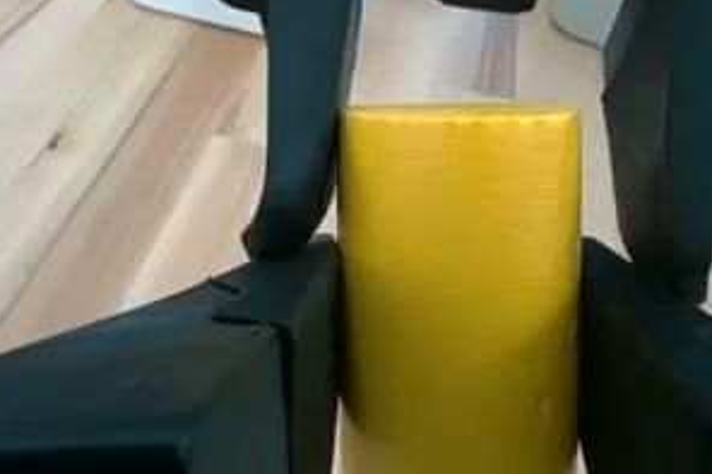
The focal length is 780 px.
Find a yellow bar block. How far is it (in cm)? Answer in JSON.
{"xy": [458, 174], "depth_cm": 8.7}
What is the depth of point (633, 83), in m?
0.116
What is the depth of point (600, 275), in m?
0.093
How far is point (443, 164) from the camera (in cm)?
8.7
